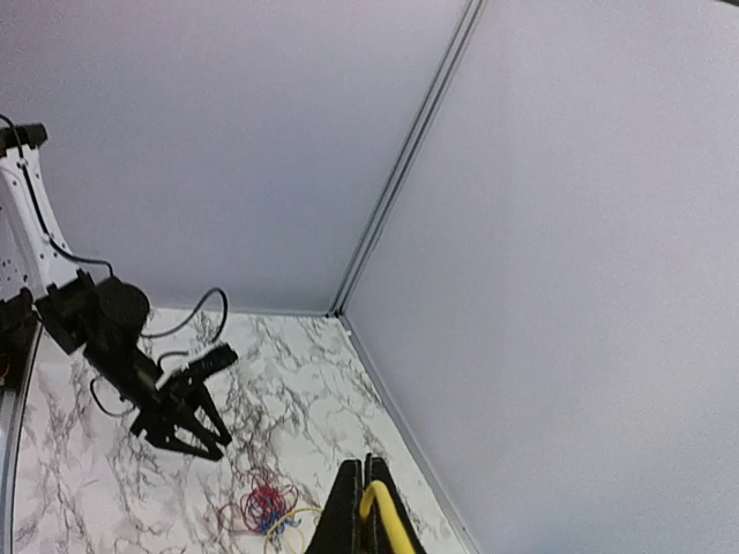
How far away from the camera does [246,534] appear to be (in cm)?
47.8

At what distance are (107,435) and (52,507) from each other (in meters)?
0.157

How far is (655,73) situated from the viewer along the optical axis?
0.403 metres

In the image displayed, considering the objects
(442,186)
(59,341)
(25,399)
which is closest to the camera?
(59,341)

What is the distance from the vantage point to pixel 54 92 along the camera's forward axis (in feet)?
1.700

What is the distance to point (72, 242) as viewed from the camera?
2.268ft

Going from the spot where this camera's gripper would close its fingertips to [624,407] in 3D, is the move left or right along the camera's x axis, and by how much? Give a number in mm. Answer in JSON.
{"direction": "right", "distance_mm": 349}

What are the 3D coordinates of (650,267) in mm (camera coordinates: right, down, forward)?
(376, -9, 421)

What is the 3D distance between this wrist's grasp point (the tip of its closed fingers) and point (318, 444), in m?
0.641

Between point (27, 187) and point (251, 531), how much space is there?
21.53 inches

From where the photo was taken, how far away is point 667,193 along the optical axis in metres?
0.401

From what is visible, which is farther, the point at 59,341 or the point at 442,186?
the point at 442,186

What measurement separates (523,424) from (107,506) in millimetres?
638

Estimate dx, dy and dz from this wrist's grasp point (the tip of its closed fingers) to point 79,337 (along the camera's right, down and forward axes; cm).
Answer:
(-32.4, 2.1, 28.2)

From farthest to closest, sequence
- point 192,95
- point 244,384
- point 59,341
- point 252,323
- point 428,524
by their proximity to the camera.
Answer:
1. point 252,323
2. point 244,384
3. point 192,95
4. point 428,524
5. point 59,341

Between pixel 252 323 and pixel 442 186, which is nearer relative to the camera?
pixel 442 186

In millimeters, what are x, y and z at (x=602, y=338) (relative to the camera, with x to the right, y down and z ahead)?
(332, 89, 472)

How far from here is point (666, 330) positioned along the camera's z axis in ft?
1.289

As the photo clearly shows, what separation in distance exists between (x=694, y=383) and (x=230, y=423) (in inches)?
27.80

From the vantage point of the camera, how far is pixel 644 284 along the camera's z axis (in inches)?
16.79

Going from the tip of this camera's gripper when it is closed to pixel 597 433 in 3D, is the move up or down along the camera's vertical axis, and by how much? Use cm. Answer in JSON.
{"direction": "down", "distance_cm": 16.9}

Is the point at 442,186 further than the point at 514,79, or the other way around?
the point at 442,186

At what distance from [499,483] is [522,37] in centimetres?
79.8

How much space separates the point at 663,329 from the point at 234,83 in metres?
0.792

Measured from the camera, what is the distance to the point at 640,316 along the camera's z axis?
0.427 meters

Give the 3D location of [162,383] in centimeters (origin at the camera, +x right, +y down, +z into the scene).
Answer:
(-21.8, 12.1, 39.1)

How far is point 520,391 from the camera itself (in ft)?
1.897
